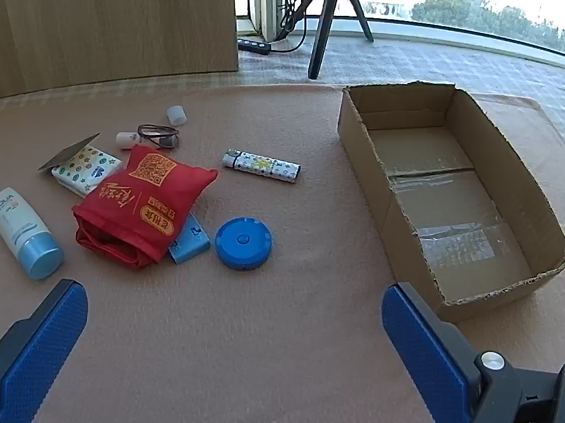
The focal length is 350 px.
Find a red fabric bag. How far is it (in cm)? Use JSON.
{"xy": [144, 206], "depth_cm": 30.1}
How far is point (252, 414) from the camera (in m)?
0.217
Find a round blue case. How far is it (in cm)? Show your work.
Position in the image: (243, 244)
Edge pixels: (214, 244), (272, 244)
Apparent size = 272 - 214 = 58 px
Physical size ≈ 5.2 cm
Distance from the camera = focal length * physical size / apparent size = 350 * 5.2 / 58 = 31.4 cm
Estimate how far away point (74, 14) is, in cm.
46.8
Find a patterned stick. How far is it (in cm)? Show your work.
Position in the image: (262, 167)
Edge pixels: (223, 157), (298, 174)
Apparent size = sqrt((298 - 223)^2 + (174 - 157)^2) = 77 px
Physical size ≈ 8.3 cm
Distance from the camera = focal length * physical size / apparent size = 350 * 8.3 / 77 = 37.7 cm
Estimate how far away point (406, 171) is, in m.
0.359
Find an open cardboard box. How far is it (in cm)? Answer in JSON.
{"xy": [454, 186], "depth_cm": 34.1}
